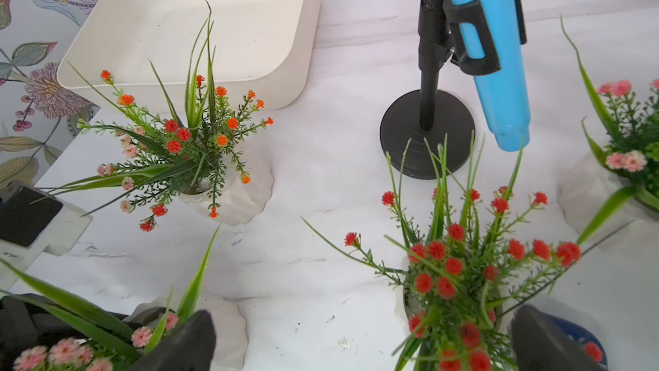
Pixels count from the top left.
To avoid a collision with the red pot @ column 449, row 276, should the gripper sidestep left or right?
left

Relative to the mic @ column 480, row 22, is the gripper on the right or the left in this photo?
left

The gripper should steer clear of the mic @ column 480, row 22. Does that mean moving down or up in the image?
down

To get the mic @ column 480, row 22 to the red pot @ column 449, row 276, which way does it have to go in the frame: down or up?
down

After a forward step of 2 cm, would the gripper's fingertips sit beyond the red pot @ column 449, row 276? (Y/N)
N

Does pushing the gripper 20 cm ahead make its fingertips undershoot the mic @ column 480, row 22? (Y/N)
N

